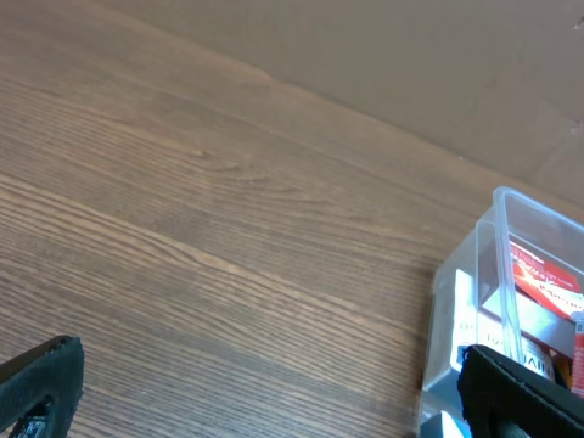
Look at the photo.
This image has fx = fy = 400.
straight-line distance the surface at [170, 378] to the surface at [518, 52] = 56.5 cm
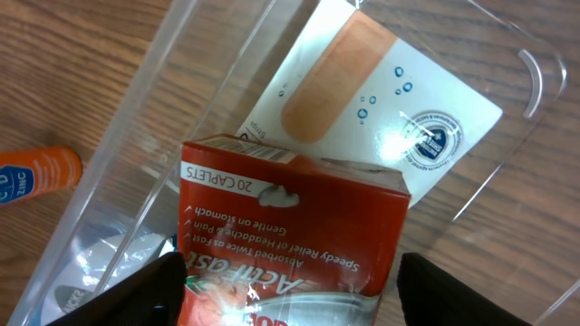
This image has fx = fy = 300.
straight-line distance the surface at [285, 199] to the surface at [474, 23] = 12.9 cm
